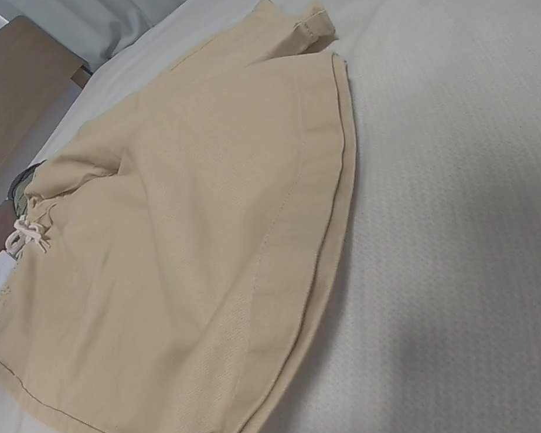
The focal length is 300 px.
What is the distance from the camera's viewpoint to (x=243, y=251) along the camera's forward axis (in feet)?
0.41

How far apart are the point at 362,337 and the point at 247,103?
12.9 centimetres

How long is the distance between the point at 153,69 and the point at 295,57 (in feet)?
1.44

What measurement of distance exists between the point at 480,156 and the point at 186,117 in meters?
0.15

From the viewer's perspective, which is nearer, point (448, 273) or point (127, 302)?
point (448, 273)

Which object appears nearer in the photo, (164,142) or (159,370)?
(159,370)

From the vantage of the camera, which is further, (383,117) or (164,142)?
(164,142)

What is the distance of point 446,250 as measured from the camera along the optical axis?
95mm

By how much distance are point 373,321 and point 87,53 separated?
1523 mm

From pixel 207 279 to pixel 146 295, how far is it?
1.80 inches

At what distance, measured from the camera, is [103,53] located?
1.16 metres

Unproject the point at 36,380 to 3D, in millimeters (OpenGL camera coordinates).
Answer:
(-168, -113, -157)

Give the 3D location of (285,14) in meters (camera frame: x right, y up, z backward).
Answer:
(0.023, 0.219, -0.313)

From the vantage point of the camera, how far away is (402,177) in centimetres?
11.8

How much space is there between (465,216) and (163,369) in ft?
0.43

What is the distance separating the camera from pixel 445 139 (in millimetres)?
118

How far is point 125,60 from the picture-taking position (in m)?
0.88

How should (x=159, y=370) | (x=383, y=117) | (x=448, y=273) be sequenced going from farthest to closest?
(x=383, y=117), (x=159, y=370), (x=448, y=273)

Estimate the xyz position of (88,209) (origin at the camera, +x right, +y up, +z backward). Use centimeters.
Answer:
(-14.4, 1.0, -21.8)

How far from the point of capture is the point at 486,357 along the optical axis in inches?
2.82

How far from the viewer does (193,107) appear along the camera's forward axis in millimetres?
182

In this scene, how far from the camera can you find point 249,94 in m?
0.17

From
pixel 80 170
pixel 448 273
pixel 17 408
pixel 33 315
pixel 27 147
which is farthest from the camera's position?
pixel 27 147
